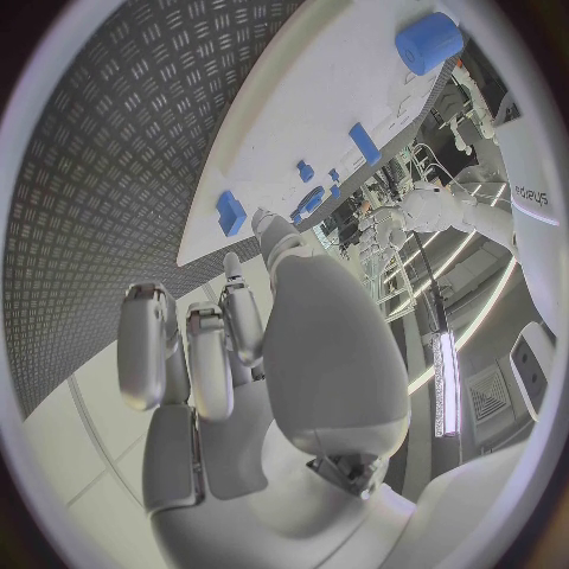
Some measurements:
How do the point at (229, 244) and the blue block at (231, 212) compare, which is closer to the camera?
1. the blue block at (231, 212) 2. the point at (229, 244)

1. the blue block at (231, 212)

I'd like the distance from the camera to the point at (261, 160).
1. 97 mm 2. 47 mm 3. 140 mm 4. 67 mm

1. 97 mm

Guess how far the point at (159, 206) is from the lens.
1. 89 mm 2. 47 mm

1. 89 mm

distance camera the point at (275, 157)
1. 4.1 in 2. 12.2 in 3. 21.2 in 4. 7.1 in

1. 4.1 in

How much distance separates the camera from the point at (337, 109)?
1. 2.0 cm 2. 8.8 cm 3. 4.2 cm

2. 8.8 cm

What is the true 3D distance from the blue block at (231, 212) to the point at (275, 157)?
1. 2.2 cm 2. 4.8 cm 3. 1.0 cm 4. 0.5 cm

2. 4.8 cm

